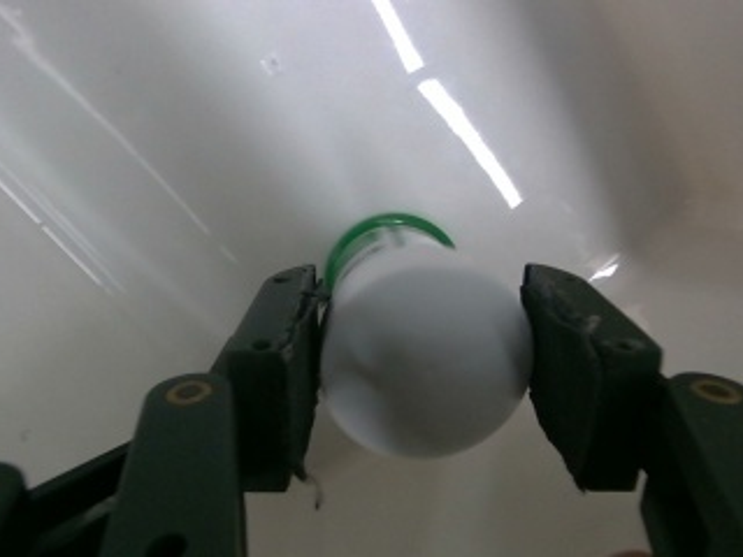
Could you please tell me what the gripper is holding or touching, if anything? A white object with a rounded end
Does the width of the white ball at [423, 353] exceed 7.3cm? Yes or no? No.
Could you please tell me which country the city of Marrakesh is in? Marrakesh is in Morocco.
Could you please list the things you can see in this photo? Dark gripper jaws, a white rounded object, a green ring, a glossy white surface
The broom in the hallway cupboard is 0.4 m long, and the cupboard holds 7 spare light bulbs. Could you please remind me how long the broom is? The broom is 0.4 m long.
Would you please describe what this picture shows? Two dark gripper jaws are closed around a white, round-ended object with a green ring behind it, above a glossy white surface.
